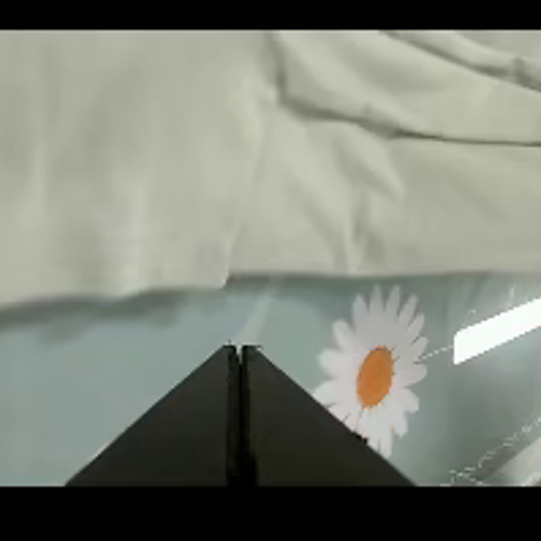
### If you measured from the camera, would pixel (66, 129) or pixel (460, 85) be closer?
pixel (66, 129)

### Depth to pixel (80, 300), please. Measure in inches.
10.5 in

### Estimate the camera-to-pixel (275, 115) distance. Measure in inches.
13.0 in

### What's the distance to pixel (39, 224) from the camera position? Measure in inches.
9.8 in

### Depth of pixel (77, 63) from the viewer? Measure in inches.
9.9 in

